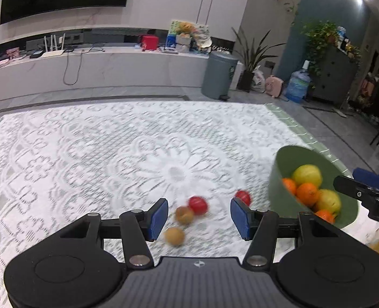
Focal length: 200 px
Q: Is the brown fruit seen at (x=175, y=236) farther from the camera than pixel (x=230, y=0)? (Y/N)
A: N
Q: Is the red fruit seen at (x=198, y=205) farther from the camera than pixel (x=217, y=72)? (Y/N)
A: N
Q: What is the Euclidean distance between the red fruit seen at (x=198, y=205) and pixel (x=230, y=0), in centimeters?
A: The distance from the red fruit seen at (x=198, y=205) to pixel (x=230, y=0) is 211.1 cm.
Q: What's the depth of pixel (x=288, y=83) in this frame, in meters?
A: Pixel (x=288, y=83) has a depth from the camera of 2.446 m.
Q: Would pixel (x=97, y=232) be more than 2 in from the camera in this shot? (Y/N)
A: Y
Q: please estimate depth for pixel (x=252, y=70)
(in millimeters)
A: The range from the camera to pixel (x=252, y=70) is 1984 mm.
